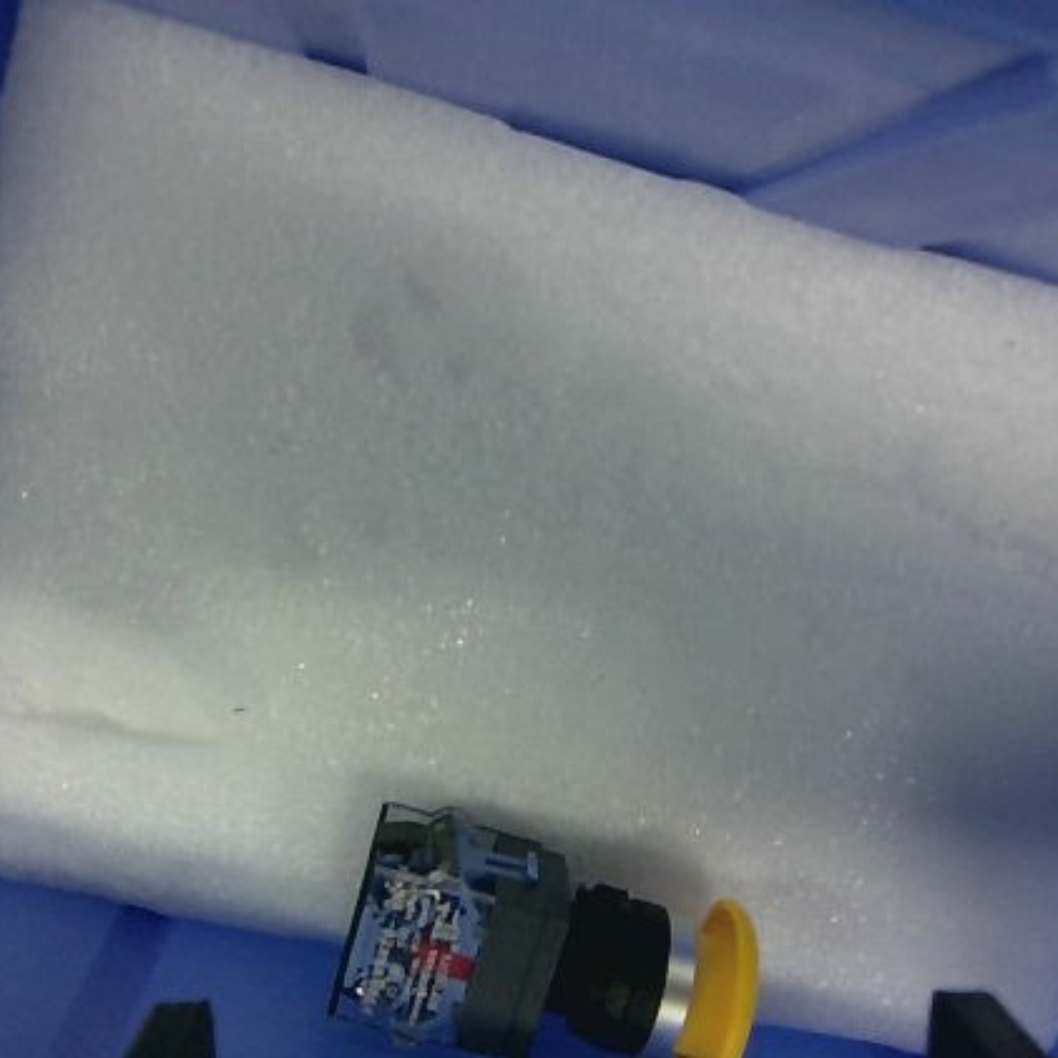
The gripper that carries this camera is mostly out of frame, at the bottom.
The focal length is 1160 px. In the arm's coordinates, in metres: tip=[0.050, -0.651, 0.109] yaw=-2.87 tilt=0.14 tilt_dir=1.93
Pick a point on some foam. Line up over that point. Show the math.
Foam: pixel (541, 503)
Spot straight below the gripper: (526, 786)
Error right in the picture ≈ 0.003 m
Error up in the picture ≈ 0.059 m
Picture right, in the arm's axes = (cos(yaw), sin(yaw)) = (cos(-2.87), sin(-2.87)) = (-0.963, -0.268)
Picture up, in the arm's axes = (-sin(yaw), cos(yaw)) = (0.268, -0.963)
Move = error right * picture right + error up * picture up = 0.003 * (-0.963, -0.268) + 0.059 * (0.268, -0.963) = (0.013, -0.058) m
Target = tip + move = (0.050, -0.651) + (0.013, -0.058) = (0.063, -0.709) m
Distance to move = sqrt(0.013^2 + (-0.058)^2) = 0.059 m
Already lined up (within 0.02 m)? 0.059 >= 0.02, so no
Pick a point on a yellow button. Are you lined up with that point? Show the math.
Yellow button: pixel (541, 956)
Spot straight below the gripper: (526, 786)
Error right in the picture ≈ 0.001 m
Error up in the picture ≈ -0.020 m
Picture right, in the arm's axes = (cos(yaw), sin(yaw)) = (cos(-2.87), sin(-2.87)) = (-0.963, -0.268)
Picture up, in the arm's axes = (-sin(yaw), cos(yaw)) = (0.268, -0.963)
Move = error right * picture right + error up * picture up = 0.001 * (-0.963, -0.268) + (-0.020) * (0.268, -0.963) = (-0.006, 0.019) m
Target = tip + move = (0.050, -0.651) + (-0.006, 0.019) = (0.044, -0.632) m
Distance to move = sqrt((-0.006)^2 + 0.019^2) = 0.01992 m
Lined up (within 0.02 m)? 0.01992 < 0.02, so yes
